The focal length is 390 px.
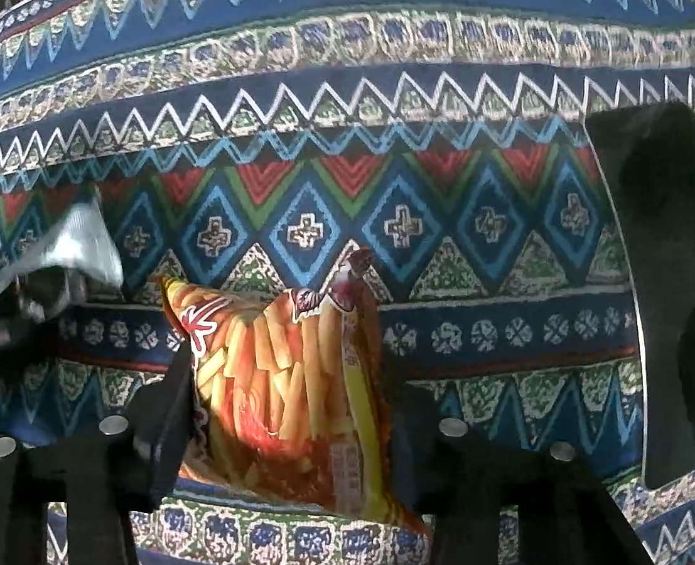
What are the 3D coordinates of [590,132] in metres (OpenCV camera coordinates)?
(0.105, -0.059, 0.130)

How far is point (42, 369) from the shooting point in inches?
5.40

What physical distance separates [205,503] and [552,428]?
0.439ft

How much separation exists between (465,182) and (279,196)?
0.238ft

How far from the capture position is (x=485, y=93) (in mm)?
143

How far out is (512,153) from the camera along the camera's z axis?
0.140 meters

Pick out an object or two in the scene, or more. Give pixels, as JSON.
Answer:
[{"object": "black tray", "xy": [677, 226]}, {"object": "pale packet", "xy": [80, 240]}]

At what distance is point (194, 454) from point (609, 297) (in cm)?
15.3

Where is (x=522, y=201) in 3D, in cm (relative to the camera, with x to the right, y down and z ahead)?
(6.9, -3.0, 13.8)

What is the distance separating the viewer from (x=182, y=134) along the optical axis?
0.492 ft

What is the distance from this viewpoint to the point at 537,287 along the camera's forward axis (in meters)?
0.133

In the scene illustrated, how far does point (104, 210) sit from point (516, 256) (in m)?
0.175

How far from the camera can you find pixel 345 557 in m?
0.118

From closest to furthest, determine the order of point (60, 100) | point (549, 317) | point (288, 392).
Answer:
point (288, 392)
point (549, 317)
point (60, 100)

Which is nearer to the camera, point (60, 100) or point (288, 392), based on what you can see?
point (288, 392)

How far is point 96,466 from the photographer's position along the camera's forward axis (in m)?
0.058

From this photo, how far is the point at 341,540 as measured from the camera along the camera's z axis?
0.121 m
